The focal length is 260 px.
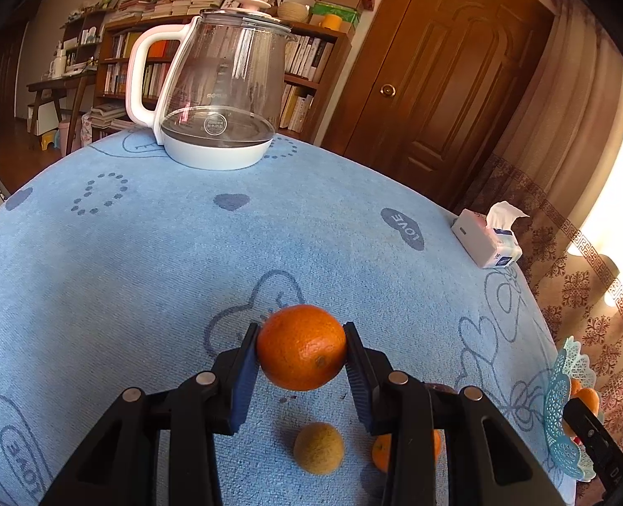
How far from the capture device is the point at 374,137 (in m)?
1.19

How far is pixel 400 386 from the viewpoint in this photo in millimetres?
69

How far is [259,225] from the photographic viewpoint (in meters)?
0.22

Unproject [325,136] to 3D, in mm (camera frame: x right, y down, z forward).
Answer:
(77, -616, 1253)

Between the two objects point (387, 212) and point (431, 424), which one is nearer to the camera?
point (431, 424)

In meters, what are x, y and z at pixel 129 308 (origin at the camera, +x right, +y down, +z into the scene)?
(-0.111, 0.033, 0.124)

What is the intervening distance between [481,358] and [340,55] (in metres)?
1.22

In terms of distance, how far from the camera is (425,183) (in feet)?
4.08

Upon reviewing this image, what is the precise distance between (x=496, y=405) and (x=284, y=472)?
0.657 ft

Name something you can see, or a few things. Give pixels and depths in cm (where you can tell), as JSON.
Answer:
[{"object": "basket", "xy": [557, 409]}, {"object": "blue tablecloth", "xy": [138, 260], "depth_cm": 14.8}, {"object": "glass kettle", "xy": [217, 94]}]

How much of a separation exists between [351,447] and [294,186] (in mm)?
259

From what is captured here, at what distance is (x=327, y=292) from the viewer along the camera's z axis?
19.3 cm

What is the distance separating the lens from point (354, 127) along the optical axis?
119.0 centimetres

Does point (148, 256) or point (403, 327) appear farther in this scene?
point (403, 327)

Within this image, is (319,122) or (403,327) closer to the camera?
(403,327)

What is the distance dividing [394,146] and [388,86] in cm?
31.8

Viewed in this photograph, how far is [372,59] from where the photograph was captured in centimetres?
96.4

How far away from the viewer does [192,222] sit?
0.19 meters
